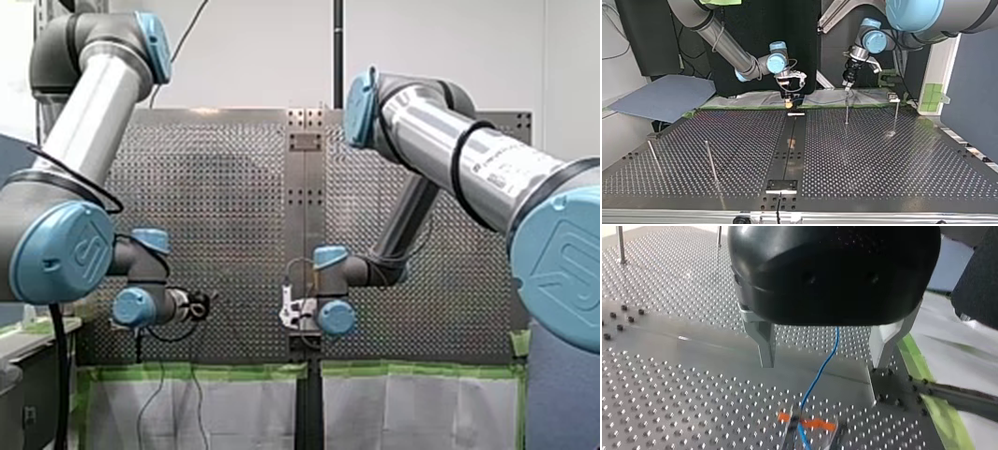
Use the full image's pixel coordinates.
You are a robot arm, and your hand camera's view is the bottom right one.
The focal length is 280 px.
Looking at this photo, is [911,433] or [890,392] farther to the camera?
[890,392]

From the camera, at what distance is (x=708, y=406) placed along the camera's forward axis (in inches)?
14.13

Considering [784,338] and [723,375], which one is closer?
[723,375]

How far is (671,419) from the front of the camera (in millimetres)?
330

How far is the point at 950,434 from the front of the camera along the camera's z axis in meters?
0.422

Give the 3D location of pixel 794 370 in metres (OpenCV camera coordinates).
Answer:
(-0.014, 0.040, 0.466)

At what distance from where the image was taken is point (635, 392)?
351 millimetres

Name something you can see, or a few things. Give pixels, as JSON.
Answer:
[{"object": "clip", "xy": [808, 424]}]

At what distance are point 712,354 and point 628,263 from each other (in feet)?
1.280

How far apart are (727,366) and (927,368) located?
396 mm

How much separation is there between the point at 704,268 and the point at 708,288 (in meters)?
0.132

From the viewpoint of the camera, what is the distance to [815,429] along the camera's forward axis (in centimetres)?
37.0

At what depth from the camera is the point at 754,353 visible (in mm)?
479

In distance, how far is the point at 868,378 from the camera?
49.7 cm

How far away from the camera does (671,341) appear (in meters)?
0.453

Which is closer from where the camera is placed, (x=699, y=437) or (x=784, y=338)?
(x=699, y=437)

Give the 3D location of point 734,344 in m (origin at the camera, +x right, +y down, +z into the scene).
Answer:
(-0.117, -0.003, 0.487)

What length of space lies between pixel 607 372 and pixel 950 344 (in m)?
0.712
